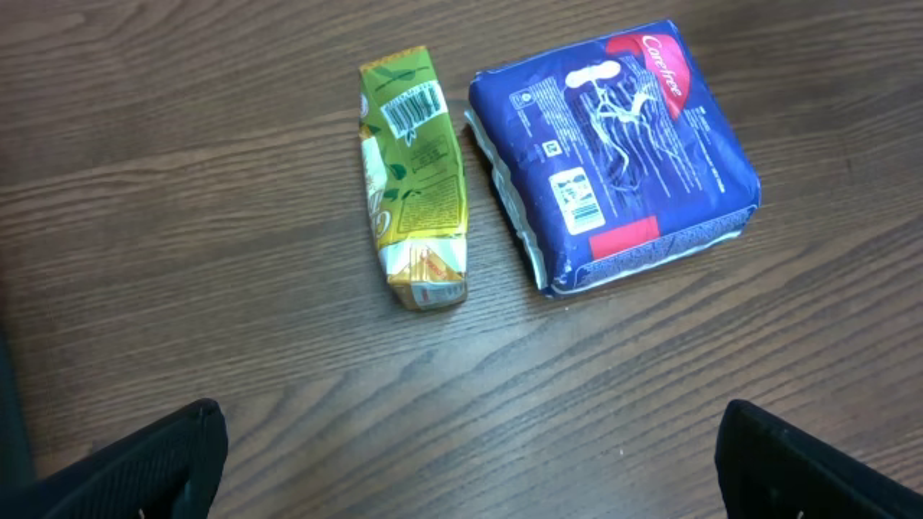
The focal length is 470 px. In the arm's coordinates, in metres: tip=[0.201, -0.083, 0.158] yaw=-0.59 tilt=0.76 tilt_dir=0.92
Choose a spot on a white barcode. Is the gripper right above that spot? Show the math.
White barcode: at (571, 186)
Where the gripper would land: (441, 415)
Error right in the picture: about 0.062 m
Error up in the picture: about 0.111 m
Picture right, in the arm's axes = (cos(yaw), sin(yaw)) = (cos(-0.59), sin(-0.59)) = (0.831, -0.556)
Picture up, in the arm's axes = (-sin(yaw), cos(yaw)) = (0.556, 0.831)
Move = error right * picture right + error up * picture up = 0.062 * (0.831, -0.556) + 0.111 * (0.556, 0.831) = (0.113, 0.058) m
New position = tip + move = (0.201, -0.083) + (0.113, 0.058) = (0.314, -0.025) m
Distance to move = sqrt(0.113^2 + 0.058^2) = 0.127 m
Lined up (within 0.02 m)? 0.127 >= 0.02, so no
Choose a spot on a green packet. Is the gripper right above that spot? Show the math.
Green packet: at (411, 153)
Where the gripper would land: (441, 415)
Error right in the picture: about -0.019 m
Error up in the picture: about 0.128 m
Picture right, in the arm's axes = (cos(yaw), sin(yaw)) = (cos(-0.59), sin(-0.59)) = (0.831, -0.556)
Picture up, in the arm's axes = (-sin(yaw), cos(yaw)) = (0.556, 0.831)
Move = error right * picture right + error up * picture up = -0.019 * (0.831, -0.556) + 0.128 * (0.556, 0.831) = (0.055, 0.117) m
New position = tip + move = (0.201, -0.083) + (0.055, 0.117) = (0.256, 0.034) m
Distance to move = sqrt(0.055^2 + 0.117^2) = 0.129 m
Lined up (within 0.02 m)? 0.129 >= 0.02, so no
